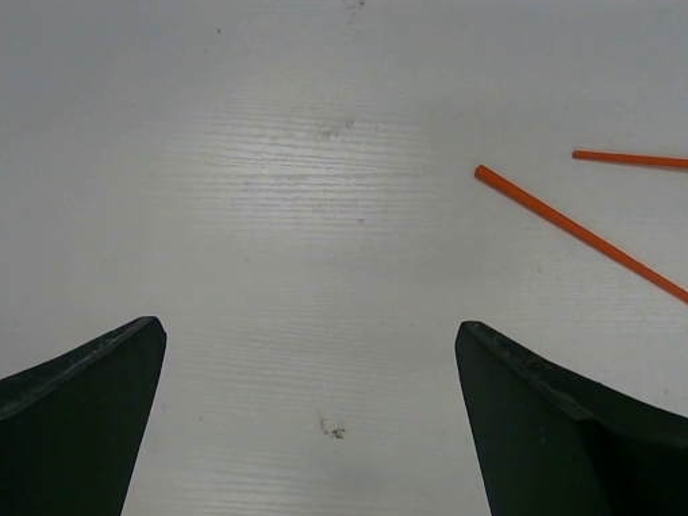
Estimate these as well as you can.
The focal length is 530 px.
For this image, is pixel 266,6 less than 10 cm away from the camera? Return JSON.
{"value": false}

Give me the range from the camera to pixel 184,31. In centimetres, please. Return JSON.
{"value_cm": 34.7}

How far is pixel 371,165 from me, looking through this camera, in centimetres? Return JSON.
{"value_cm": 33.2}

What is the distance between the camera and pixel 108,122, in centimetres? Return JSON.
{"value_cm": 34.1}

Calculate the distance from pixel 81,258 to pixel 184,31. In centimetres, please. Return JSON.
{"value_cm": 16.3}

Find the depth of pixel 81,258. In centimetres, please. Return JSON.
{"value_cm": 33.0}

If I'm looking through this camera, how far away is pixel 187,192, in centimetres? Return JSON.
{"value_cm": 33.3}

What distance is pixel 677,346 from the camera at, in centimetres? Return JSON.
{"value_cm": 31.4}

